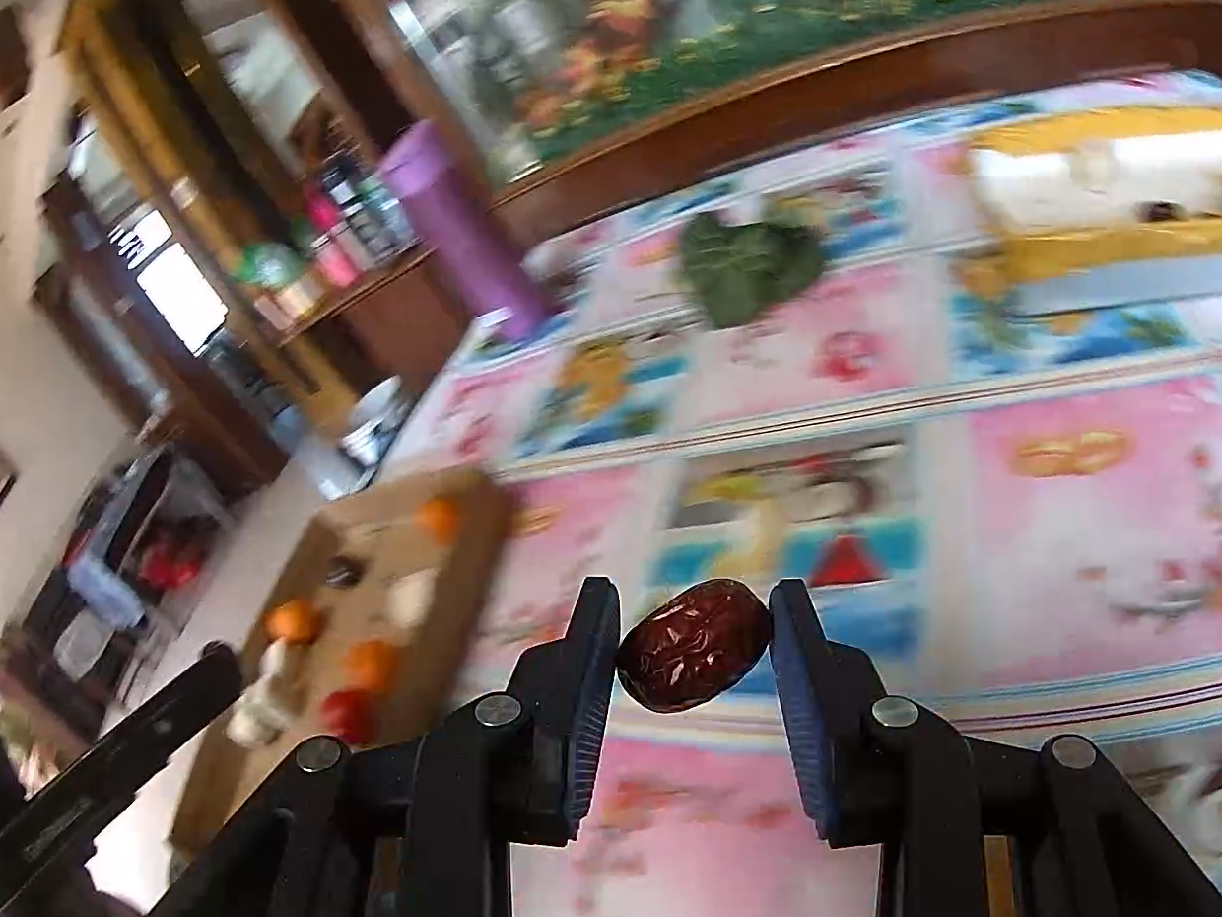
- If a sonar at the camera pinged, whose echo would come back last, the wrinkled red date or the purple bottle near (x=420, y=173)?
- the purple bottle
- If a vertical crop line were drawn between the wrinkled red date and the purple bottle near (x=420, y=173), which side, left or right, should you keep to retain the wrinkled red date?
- right
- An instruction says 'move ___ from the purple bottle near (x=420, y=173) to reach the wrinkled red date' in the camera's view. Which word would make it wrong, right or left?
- left
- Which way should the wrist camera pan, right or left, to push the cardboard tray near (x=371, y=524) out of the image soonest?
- right
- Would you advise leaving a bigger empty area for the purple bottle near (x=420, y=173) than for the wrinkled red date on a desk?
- yes
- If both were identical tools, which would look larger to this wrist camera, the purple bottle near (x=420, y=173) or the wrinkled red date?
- the wrinkled red date
